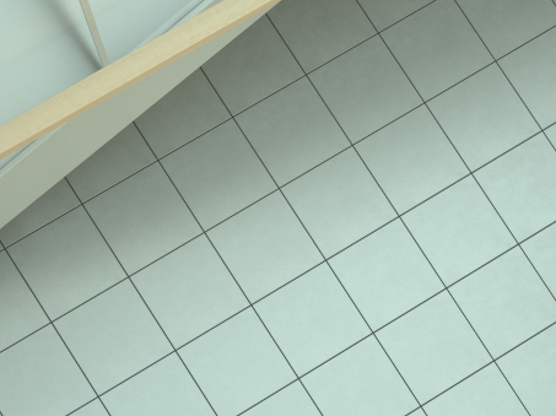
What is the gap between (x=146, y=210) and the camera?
406 cm

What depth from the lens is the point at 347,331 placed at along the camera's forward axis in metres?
3.86

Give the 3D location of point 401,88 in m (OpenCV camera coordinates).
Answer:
(0.47, -0.43, 4.23)

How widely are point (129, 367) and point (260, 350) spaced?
0.48 meters

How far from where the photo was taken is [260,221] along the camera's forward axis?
4.04 m

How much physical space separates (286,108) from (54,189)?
2.98ft

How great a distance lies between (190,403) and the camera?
148 inches

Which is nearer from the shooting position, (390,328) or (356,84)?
(390,328)

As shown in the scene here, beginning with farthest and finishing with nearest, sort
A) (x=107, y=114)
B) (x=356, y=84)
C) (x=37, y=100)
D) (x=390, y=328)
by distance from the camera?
(x=356, y=84) → (x=390, y=328) → (x=107, y=114) → (x=37, y=100)

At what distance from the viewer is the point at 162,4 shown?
133 inches

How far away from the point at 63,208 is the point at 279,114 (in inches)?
34.3

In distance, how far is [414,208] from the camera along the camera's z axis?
405 centimetres

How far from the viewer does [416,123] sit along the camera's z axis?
13.7 feet

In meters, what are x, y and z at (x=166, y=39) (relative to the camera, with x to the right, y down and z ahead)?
(-0.31, -0.45, 3.33)

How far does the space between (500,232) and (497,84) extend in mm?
582

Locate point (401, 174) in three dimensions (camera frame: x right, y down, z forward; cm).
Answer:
(46, -12, 410)

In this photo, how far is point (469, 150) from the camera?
4131mm

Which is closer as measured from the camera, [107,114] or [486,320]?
[107,114]

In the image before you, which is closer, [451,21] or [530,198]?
[530,198]

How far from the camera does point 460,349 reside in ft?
12.6

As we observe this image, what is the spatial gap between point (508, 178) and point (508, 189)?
0.14 feet

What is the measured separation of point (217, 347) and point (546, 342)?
1.21 metres

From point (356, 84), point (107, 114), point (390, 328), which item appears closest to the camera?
point (107, 114)
